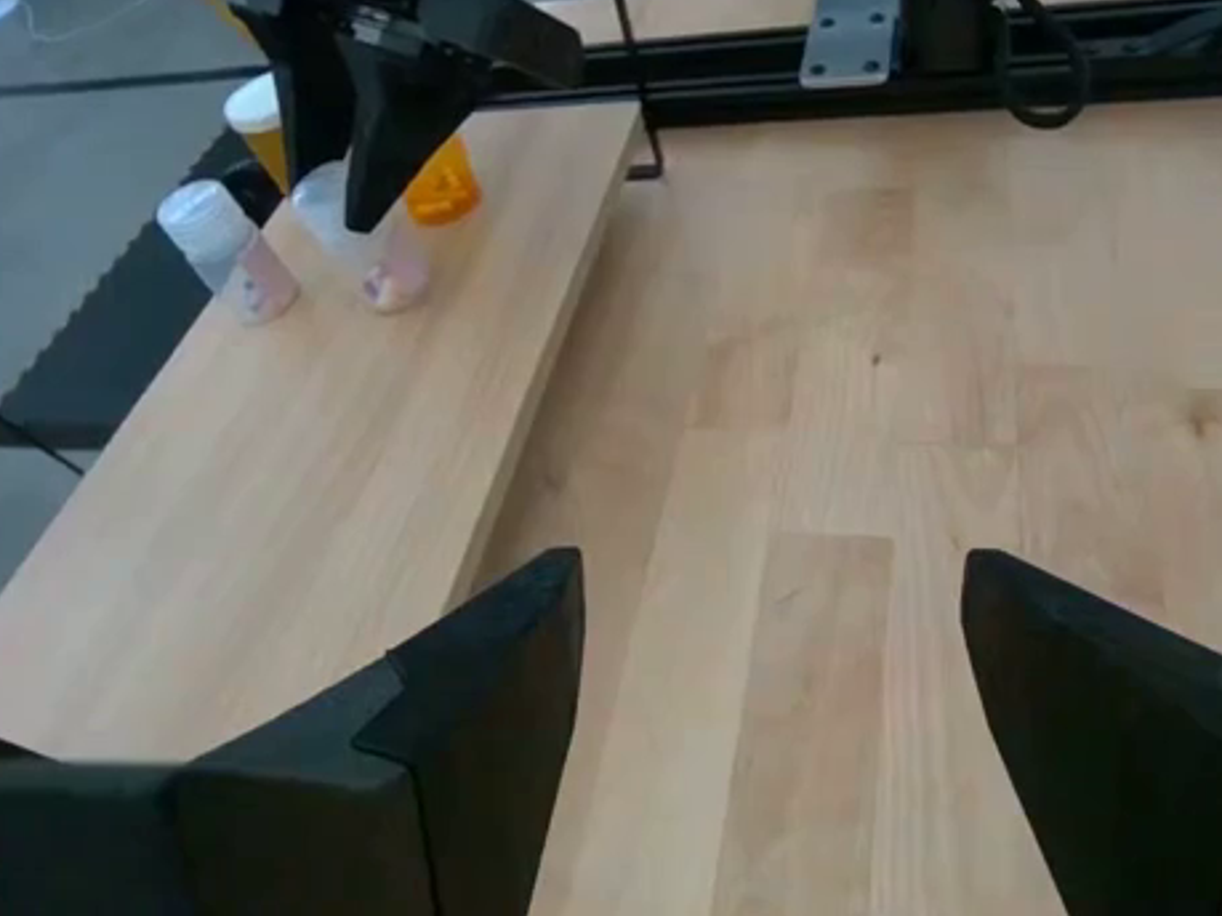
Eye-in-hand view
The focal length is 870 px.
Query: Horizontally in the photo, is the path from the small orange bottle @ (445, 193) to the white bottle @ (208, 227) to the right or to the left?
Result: Left.
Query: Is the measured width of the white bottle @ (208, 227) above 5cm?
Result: No.
